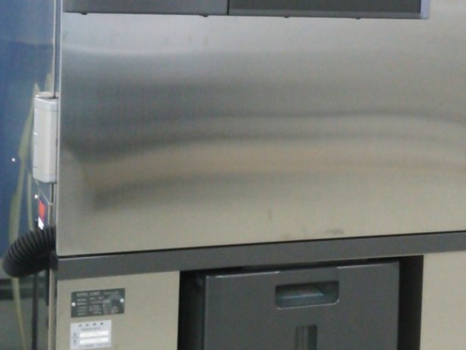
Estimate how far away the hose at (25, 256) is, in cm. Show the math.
Edge pixels: (3, 258), (54, 258)
True size ≈ 8.2 cm
Apparent size = 54 - 3 = 51 px
Focal length ≈ 1040 px
Depth = focal length × true size / apparent size = 1040 × 8.2 / 51 = 167.2 cm
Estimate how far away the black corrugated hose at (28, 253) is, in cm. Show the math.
Edge pixels: (3, 255), (54, 255)
True size ≈ 8.1 cm
Apparent size = 54 - 3 = 51 px
Depth = focal length × true size / apparent size = 1040 × 8.1 / 51 = 165.2 cm
